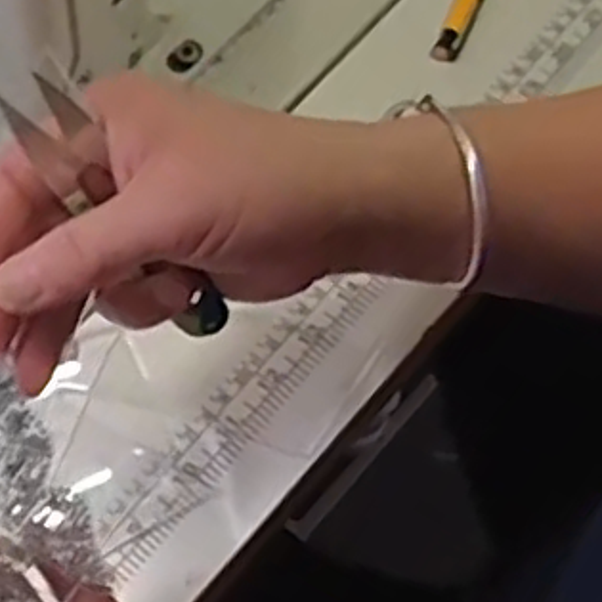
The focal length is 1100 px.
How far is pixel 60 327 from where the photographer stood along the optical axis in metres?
0.33

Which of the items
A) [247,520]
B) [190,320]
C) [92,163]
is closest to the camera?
[92,163]

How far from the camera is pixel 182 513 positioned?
0.43 meters

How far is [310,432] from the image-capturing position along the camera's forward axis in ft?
1.45

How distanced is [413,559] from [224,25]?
1.153 feet

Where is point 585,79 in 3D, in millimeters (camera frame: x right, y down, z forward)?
(128, -99, 508)

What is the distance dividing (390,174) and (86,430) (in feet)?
0.58

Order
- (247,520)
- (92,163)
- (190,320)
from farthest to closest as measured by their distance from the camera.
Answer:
1. (247,520)
2. (190,320)
3. (92,163)

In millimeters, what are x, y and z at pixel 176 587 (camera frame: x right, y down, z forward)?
(-48, 110, 417)

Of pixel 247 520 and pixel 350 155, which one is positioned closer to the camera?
pixel 350 155

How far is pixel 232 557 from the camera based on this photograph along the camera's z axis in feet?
1.38

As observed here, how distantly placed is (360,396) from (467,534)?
0.801ft

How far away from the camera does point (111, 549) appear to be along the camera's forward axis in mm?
423

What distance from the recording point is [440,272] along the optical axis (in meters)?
0.37

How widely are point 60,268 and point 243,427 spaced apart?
15.1 cm

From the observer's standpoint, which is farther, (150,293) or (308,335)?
(308,335)

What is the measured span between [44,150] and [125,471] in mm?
157

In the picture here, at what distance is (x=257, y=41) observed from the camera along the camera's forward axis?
0.52 m

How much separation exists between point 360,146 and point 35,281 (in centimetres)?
10.4

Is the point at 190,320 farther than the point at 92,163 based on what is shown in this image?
Yes

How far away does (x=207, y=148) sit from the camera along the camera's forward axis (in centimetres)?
31.6

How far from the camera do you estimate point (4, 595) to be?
312 millimetres

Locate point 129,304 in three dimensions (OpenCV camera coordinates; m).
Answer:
(-0.054, 0.001, 0.344)
